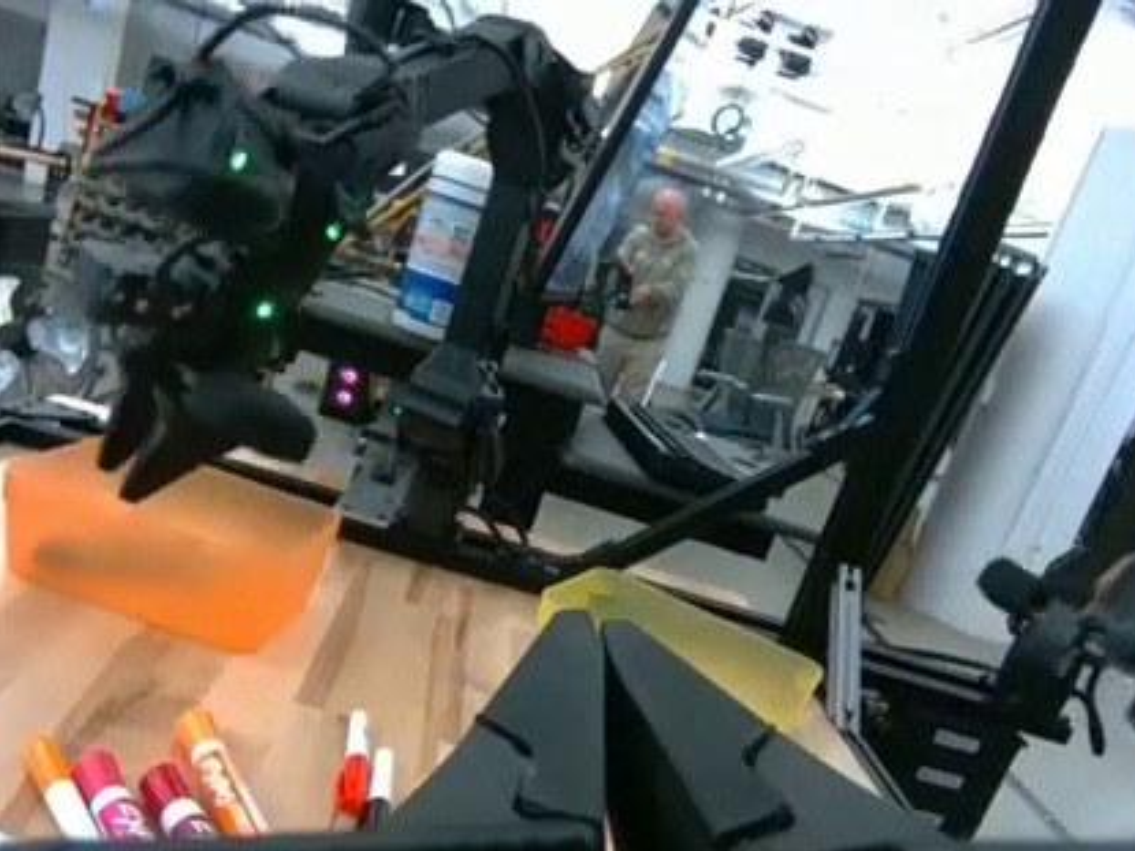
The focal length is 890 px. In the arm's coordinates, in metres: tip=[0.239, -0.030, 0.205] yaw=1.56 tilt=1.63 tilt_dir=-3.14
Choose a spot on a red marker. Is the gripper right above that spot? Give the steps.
Red marker: pixel (116, 808)
Spot straight below the gripper: below the picture
Offset right in the picture ≈ -0.116 m
Offset up in the picture ≈ 0.201 m
Picture right, in the arm's axes = (cos(yaw), sin(yaw)) = (cos(1.56), sin(1.56)) = (0.011, 1.000)
Picture up, in the arm's axes = (-sin(yaw), cos(yaw)) = (-1.000, 0.011)
Move = offset right × picture right + offset up × picture up = -0.116 × (0.011, 1.000) + 0.201 × (-1.000, 0.011) = (-0.202, -0.114) m
New position = tip + move = (0.239, -0.030) + (-0.202, -0.114) = (0.037, -0.144) m
Distance to move = √((-0.202)² + (-0.114)²) = 0.232 m
Lined up (within 0.02 m)? 0.232 ≥ 0.02, so no
